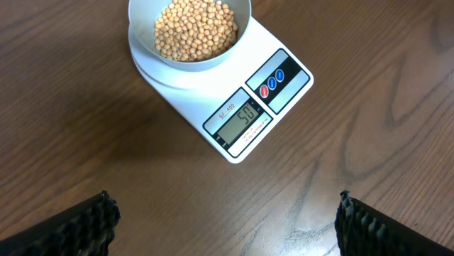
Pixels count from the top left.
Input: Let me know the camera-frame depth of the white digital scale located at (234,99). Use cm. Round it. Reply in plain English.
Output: The distance from the camera to the white digital scale located at (234,99) comes out to 27 centimeters.
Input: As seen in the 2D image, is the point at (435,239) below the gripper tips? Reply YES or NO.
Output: YES.
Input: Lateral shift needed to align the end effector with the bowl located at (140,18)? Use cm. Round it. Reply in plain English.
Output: The lateral offset of the bowl located at (140,18) from the gripper fingertips is 9 centimeters left.
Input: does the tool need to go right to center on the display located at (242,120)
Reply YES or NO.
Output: YES.
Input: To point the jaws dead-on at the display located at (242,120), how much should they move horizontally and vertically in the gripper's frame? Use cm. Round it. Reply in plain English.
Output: To center the display located at (242,120) on the tool axis, the gripper moves 2 centimeters right and 4 centimeters down.
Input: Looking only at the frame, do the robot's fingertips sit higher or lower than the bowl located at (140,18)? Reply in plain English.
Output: In the frame, the robot's fingertips appear lower than the bowl located at (140,18).
